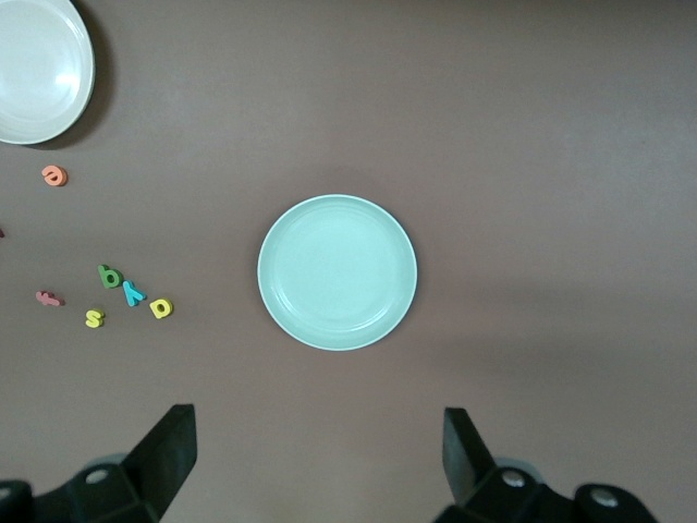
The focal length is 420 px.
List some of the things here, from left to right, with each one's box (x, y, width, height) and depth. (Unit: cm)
1. white plate: [0, 0, 95, 144]; 51.7 cm
2. orange letter: [41, 165, 27, 21]; 53.8 cm
3. yellow letter: [85, 309, 20, 19]; 57.2 cm
4. blue letter: [123, 280, 24, 27]; 56.5 cm
5. yellow letter: [149, 299, 24, 20]; 57.3 cm
6. turquoise plate: [257, 195, 160, 156]; 54.7 cm

